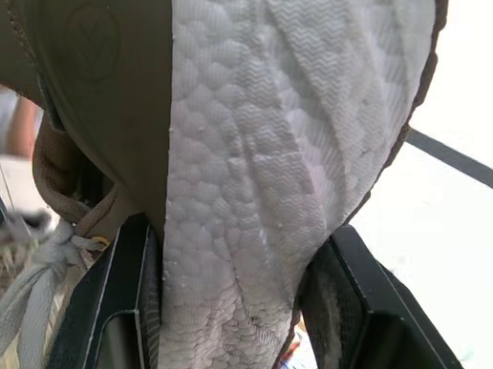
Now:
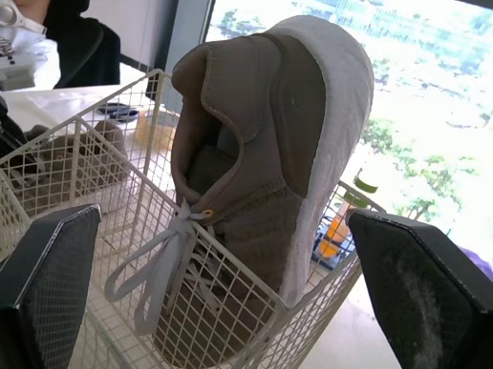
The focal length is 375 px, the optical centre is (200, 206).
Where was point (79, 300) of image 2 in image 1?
on the gripper
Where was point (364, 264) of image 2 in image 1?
on the gripper
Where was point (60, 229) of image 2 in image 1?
on the gripper
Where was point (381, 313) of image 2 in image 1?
on the gripper
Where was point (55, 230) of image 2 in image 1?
on the gripper
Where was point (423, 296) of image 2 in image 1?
on the gripper
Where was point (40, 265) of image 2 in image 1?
on the gripper
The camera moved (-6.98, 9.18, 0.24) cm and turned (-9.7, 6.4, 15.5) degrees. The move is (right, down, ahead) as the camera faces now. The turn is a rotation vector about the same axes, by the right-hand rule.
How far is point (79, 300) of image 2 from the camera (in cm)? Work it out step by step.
Same point in image 1: it moves with the camera, so can't triangulate
Depth ≈ 8.6 cm
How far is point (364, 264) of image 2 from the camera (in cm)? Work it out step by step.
Same point in image 1: it moves with the camera, so can't triangulate
Depth ≈ 9.1 cm
